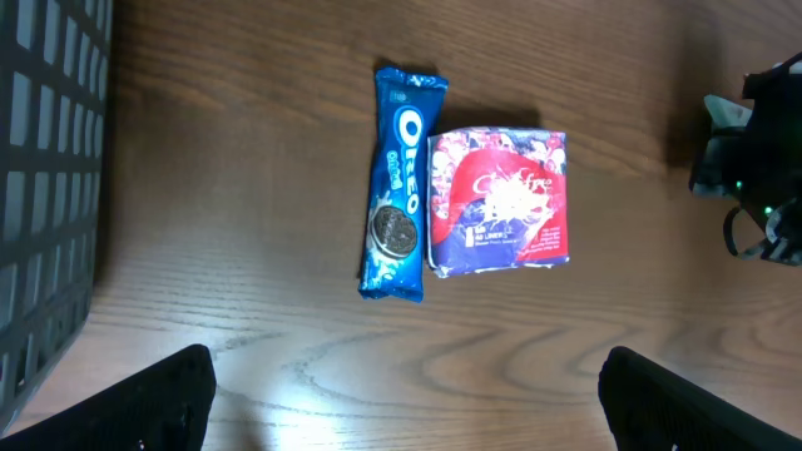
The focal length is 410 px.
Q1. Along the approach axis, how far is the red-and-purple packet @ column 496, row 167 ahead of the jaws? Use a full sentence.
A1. Moving straight along its axis, the tool tip reaches the level of the red-and-purple packet @ column 496, row 167 after 10.0in.

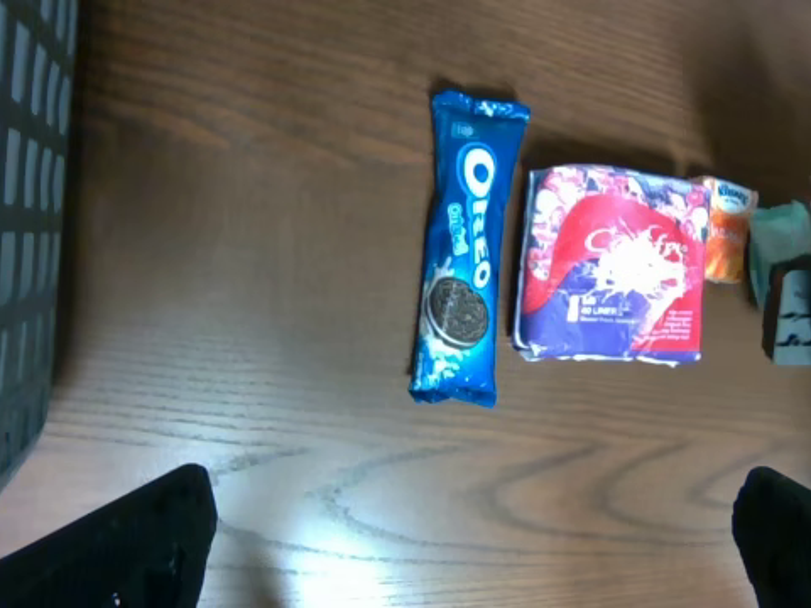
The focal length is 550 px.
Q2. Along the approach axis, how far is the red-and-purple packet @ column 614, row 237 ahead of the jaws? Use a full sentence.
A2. Moving straight along its axis, the tool tip reaches the level of the red-and-purple packet @ column 614, row 237 after 10.0in.

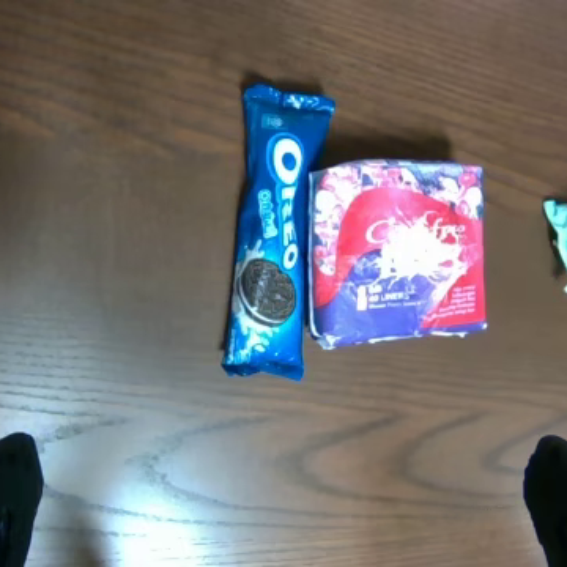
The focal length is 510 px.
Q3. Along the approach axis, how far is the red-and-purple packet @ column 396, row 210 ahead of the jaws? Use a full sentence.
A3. Moving straight along its axis, the tool tip reaches the level of the red-and-purple packet @ column 396, row 210 after 10.0in.

